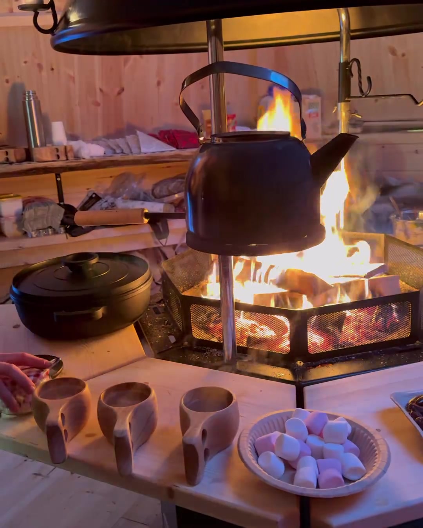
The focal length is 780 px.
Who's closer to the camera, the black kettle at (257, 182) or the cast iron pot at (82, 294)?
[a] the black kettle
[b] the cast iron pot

a

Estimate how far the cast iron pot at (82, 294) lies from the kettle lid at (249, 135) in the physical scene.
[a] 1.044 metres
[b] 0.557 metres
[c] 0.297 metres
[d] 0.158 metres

b

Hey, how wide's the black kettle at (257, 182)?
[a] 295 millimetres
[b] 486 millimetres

a

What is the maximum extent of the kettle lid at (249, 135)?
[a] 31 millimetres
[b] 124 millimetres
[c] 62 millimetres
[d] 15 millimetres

b

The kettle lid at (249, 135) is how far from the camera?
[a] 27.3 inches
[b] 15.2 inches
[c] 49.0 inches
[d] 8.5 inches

c

